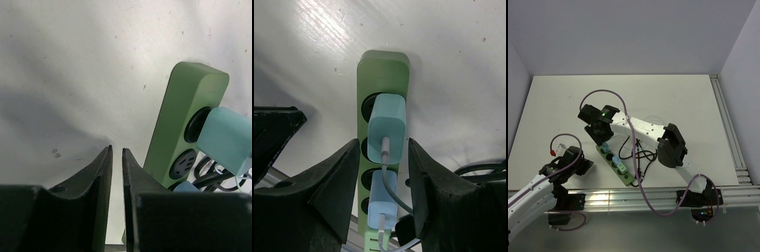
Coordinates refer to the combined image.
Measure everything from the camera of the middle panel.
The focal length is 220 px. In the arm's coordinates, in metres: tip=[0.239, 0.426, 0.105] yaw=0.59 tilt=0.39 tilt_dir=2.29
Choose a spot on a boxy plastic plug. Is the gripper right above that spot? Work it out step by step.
Boxy plastic plug: pixel (386, 120)
Spot straight below the gripper: (384, 136)
Offset right in the picture ≈ 0.002 m
Offset up in the picture ≈ 0.012 m
Picture right, in the arm's axes = (cos(yaw), sin(yaw)) = (cos(0.59), sin(0.59)) = (0.831, 0.556)
Picture up, in the arm's axes = (-sin(yaw), cos(yaw)) = (-0.556, 0.831)
Move = offset right * picture right + offset up * picture up = 0.002 * (0.831, 0.556) + 0.012 * (-0.556, 0.831) = (-0.005, 0.011) m
New position = tip + move = (0.239, 0.426) + (-0.005, 0.011) = (0.234, 0.437) m
Distance to move = sqrt((-0.005)^2 + 0.011^2) = 0.012 m
Lined up (within 0.02 m)? 0.012 < 0.02, so yes
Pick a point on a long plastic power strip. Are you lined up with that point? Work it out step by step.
Long plastic power strip: pixel (382, 65)
Spot straight below the gripper: (384, 136)
Offset right in the picture ≈ -0.005 m
Offset up in the picture ≈ 0.038 m
Picture right, in the arm's axes = (cos(yaw), sin(yaw)) = (cos(0.59), sin(0.59)) = (0.831, 0.556)
Picture up, in the arm's axes = (-sin(yaw), cos(yaw)) = (-0.556, 0.831)
Move = offset right * picture right + offset up * picture up = -0.005 * (0.831, 0.556) + 0.038 * (-0.556, 0.831) = (-0.025, 0.029) m
New position = tip + move = (0.239, 0.426) + (-0.025, 0.029) = (0.214, 0.455) m
Distance to move = sqrt((-0.025)^2 + 0.029^2) = 0.038 m
Lined up (within 0.02 m)? 0.038 >= 0.02, so no
